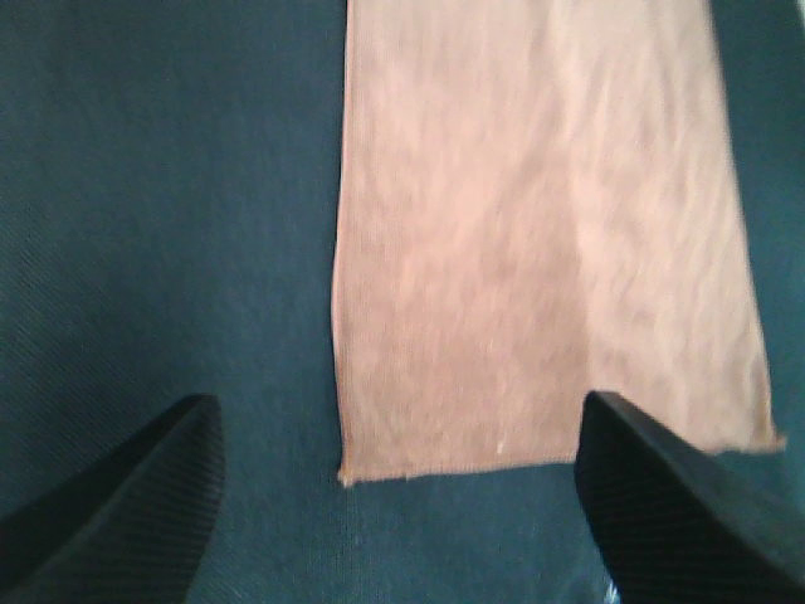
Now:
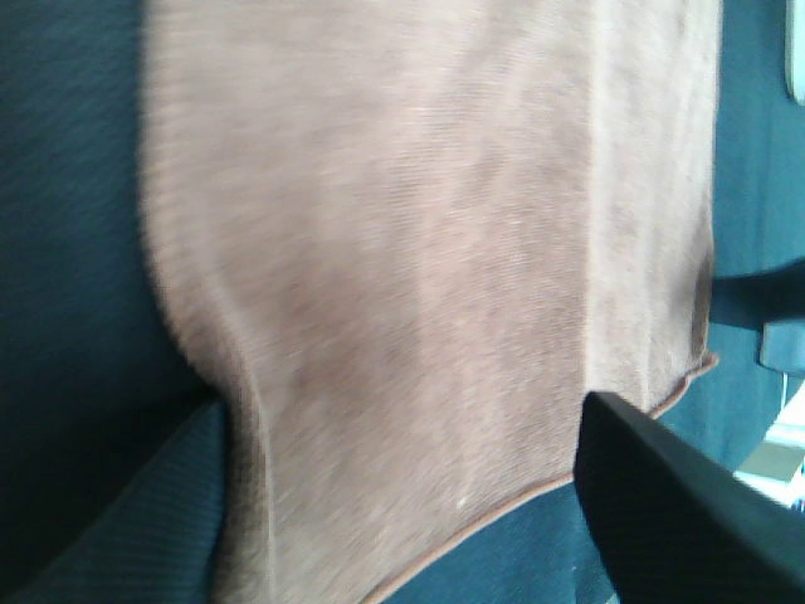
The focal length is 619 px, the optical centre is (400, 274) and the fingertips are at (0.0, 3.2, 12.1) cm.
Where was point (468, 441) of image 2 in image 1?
[503, 413]
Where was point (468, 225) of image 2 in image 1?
[494, 295]
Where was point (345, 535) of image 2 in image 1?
[420, 428]
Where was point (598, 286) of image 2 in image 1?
[603, 342]
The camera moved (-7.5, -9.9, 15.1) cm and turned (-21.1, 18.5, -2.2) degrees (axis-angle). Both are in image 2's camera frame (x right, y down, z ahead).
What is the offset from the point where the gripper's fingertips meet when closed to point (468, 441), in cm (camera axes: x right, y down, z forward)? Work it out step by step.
Same point in image 1: (503, 413)
Lens distortion: small
Corrected for the turn = (503, 413) rotated by (21.1, -18.5, 2.2) degrees = (298, 180)
Parallax in y = 180 - 441 = -261 px
Pixels from centre = 180 - 274 = -94 px
Depth = (focal length · move down - pixels from centre · move ahead) / parallax = (619 · (-9.9) - (-94) · 15.1) / (-261) = (-6128.1 - (-1419.4)) / (-261) = -4708.7 / (-261) = 18.0 cm
Right of the camera = (x - centre x) · depth / focal length = (468 - 400) · 18.0 / 619 = 2.0 cm
Down from the camera = (y - centre y) · depth / focal length = (441 - 274) · 18.0 / 619 = 4.9 cm
From the fingertips = (right, down, depth) - fingertips = (2.0, 4.9, 18.0) - (0.0, 3.2, 12.1) = (2.0, 1.7, 5.9) cm
Is that point where the fingertips would close? no
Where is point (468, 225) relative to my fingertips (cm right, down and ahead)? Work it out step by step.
Same point in image 1: (494, 295)
Lens distortion: small
Corrected for the turn = (494, 295) rotated by (21.1, -18.5, 2.2) degrees = (293, 56)
Parallax in x = 293 - 468 = -175 px
Pixels from centre = 293 - 400 = -107 px
Depth = (focal length · move right - pixels from centre · move ahead) / parallax = (619 · (-7.5) - (-107) · 15.1) / (-175) = (-4642.5 - (-1615.7)) / (-175) = -3026.8 / (-175) = 17.3 cm
Right of the camera = (x - centre x) · depth / focal length = (468 - 400) · 17.3 / 619 = 1.9 cm
Down from the camera = (y - centre y) · depth / focal length = (225 - 274) · 17.3 / 619 = -1.4 cm
From the fingertips = (right, down, depth) - fingertips = (1.9, -1.4, 17.3) - (0.0, 3.2, 12.1) = (1.9, -4.6, 5.2) cm
Is that point where the fingertips would close? no
